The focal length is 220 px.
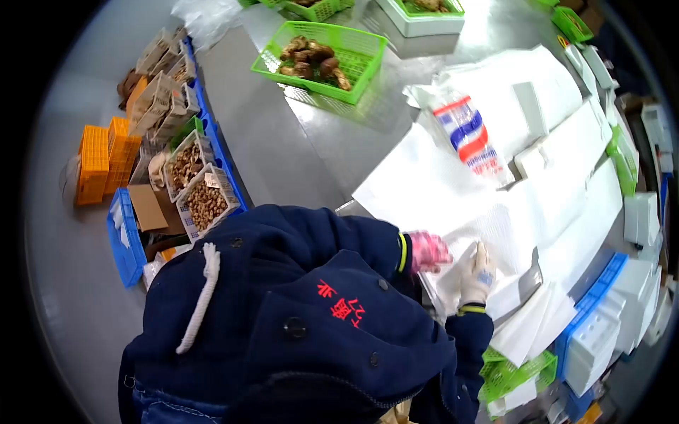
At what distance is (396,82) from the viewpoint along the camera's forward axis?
1.678ft

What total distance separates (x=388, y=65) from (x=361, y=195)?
40.6 centimetres

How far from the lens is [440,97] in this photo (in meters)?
0.454

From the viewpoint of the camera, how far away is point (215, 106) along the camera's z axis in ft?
4.857

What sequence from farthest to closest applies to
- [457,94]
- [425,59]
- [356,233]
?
[425,59]
[457,94]
[356,233]

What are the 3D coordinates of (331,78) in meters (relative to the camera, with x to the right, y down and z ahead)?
(-0.060, -0.420, 0.513)

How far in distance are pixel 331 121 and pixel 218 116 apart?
64.15 inches

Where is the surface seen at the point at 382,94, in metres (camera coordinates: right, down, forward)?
(0.085, -0.370, 0.523)

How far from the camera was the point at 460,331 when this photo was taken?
38.5 centimetres

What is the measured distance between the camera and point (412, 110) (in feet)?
1.702

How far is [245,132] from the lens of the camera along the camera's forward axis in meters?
1.432

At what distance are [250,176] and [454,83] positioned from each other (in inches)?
56.01

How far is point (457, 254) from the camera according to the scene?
50.0cm

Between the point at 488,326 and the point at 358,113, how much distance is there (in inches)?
24.41

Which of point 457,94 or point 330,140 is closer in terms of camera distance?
point 457,94

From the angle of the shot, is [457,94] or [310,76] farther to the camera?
[310,76]

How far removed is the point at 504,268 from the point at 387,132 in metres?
0.476

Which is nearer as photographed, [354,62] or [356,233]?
[356,233]

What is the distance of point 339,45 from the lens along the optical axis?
0.497 metres

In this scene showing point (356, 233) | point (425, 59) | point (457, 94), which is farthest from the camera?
point (425, 59)

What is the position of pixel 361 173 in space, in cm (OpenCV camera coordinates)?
(2.4, -13.8, 56.1)

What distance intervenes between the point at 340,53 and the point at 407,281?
708 millimetres

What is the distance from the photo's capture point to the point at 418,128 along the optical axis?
516mm
